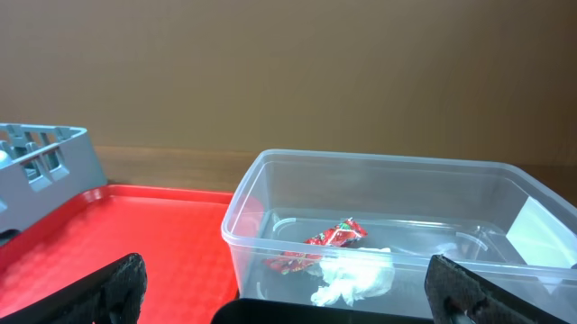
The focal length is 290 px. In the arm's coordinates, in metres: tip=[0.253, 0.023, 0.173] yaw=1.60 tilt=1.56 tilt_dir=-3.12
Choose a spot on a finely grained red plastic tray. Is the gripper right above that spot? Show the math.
Finely grained red plastic tray: at (117, 220)
Spot straight below the gripper: below the picture
Gap right in the picture: about -0.242 m
Gap up in the picture: about 0.270 m
Picture right, in the arm's axes = (cos(yaw), sin(yaw)) = (cos(1.60), sin(1.60)) = (-0.029, 1.000)
Picture up, in the arm's axes = (-sin(yaw), cos(yaw)) = (-1.000, -0.029)
Move = gap right * picture right + gap up * picture up = -0.242 * (-0.029, 1.000) + 0.270 * (-1.000, -0.029) = (-0.263, -0.250) m
New position = tip + move = (0.253, 0.023) + (-0.263, -0.250) = (-0.010, -0.227) m
Distance to move = sqrt((-0.263)^2 + (-0.250)^2) = 0.363 m
Lined up (within 0.02 m)? 0.363 >= 0.02, so no
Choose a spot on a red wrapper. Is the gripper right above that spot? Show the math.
Red wrapper: at (347, 232)
Spot straight below the gripper: below the picture
Gap right in the picture: about 0.079 m
Gap up in the picture: about 0.225 m
Picture right, in the arm's axes = (cos(yaw), sin(yaw)) = (cos(1.60), sin(1.60)) = (-0.029, 1.000)
Picture up, in the arm's axes = (-sin(yaw), cos(yaw)) = (-1.000, -0.029)
Move = gap right * picture right + gap up * picture up = 0.079 * (-0.029, 1.000) + 0.225 * (-1.000, -0.029) = (-0.227, 0.072) m
New position = tip + move = (0.253, 0.023) + (-0.227, 0.072) = (0.026, 0.095) m
Distance to move = sqrt((-0.227)^2 + 0.072^2) = 0.238 m
Lined up (within 0.02 m)? 0.238 >= 0.02, so no
